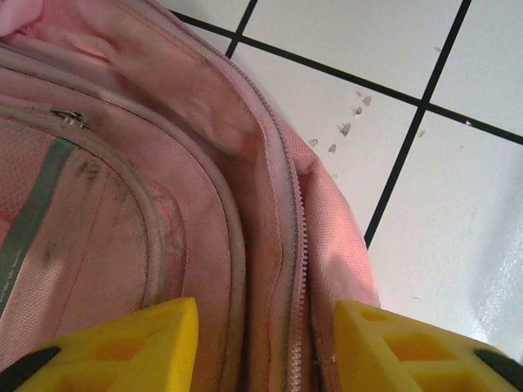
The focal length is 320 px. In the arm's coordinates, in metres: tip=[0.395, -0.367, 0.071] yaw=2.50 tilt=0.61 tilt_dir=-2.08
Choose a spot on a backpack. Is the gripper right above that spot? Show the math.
Backpack: at (122, 204)
Spot straight below the gripper: (266, 311)
Offset right in the picture ≈ -0.052 m
Offset up in the picture ≈ 0.034 m
Picture right, in the arm's axes = (cos(yaw), sin(yaw)) = (cos(2.50), sin(2.50)) = (-0.801, 0.598)
Picture up, in the arm's axes = (-sin(yaw), cos(yaw)) = (-0.598, -0.801)
Move = offset right × picture right + offset up × picture up = -0.052 × (-0.801, 0.598) + 0.034 × (-0.598, -0.801) = (0.021, -0.058) m
New position = tip + move = (0.395, -0.367) + (0.021, -0.058) = (0.416, -0.425) m
Length of the move = √(0.021² + (-0.058)²) = 0.062 m
Lined up (within 0.02 m)? 0.062 ≥ 0.02, so no
